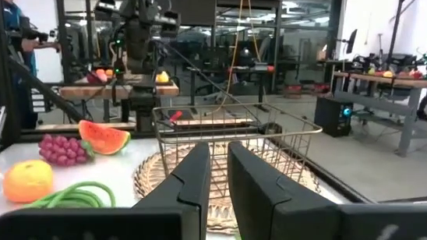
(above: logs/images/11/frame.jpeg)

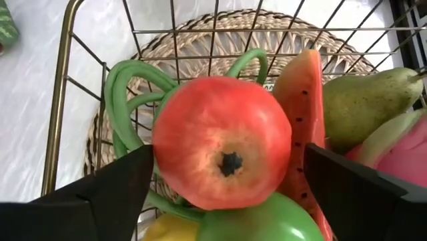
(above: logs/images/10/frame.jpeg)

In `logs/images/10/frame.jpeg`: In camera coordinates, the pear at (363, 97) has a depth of sixteen centimetres.
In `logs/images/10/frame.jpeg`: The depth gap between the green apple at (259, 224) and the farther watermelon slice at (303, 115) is four centimetres.
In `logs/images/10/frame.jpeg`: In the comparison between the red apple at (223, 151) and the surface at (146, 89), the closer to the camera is the red apple at (223, 151).
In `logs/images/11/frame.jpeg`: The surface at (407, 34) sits three hundred sixty-nine centimetres from the camera.
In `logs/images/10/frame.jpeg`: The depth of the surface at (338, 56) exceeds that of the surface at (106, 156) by six centimetres.
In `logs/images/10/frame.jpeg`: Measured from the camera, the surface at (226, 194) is nine centimetres away.
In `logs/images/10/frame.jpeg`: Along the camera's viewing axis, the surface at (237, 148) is nine centimetres out.
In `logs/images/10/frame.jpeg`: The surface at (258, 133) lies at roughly nine centimetres from the camera.
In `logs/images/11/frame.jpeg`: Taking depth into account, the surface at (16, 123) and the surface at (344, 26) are five hundred eleven centimetres apart.
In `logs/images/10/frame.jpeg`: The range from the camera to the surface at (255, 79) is twenty-four centimetres.
